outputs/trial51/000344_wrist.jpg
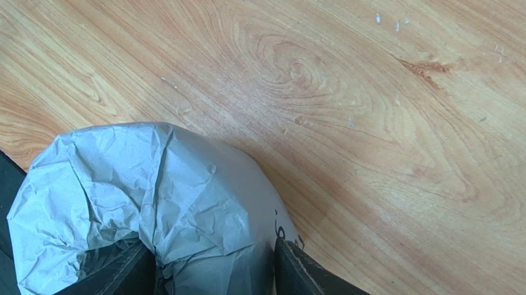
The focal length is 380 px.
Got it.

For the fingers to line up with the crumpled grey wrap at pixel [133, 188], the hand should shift three centimetres left.
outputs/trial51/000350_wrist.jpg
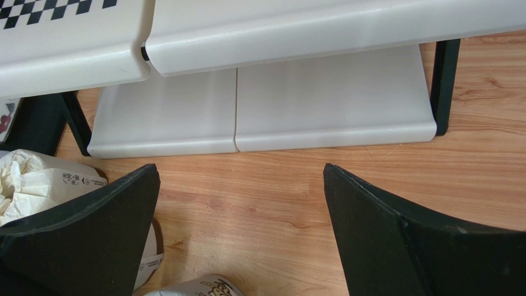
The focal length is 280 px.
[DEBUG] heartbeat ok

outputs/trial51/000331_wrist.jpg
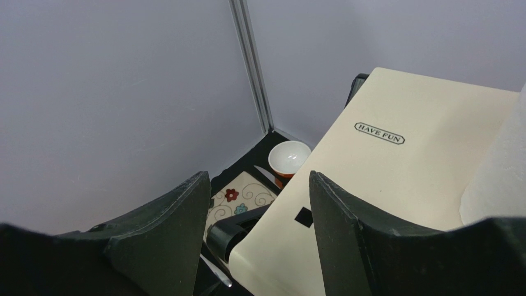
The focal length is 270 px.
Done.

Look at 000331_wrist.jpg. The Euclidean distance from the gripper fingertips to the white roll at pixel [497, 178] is twelve centimetres.
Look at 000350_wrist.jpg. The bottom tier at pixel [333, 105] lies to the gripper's right.
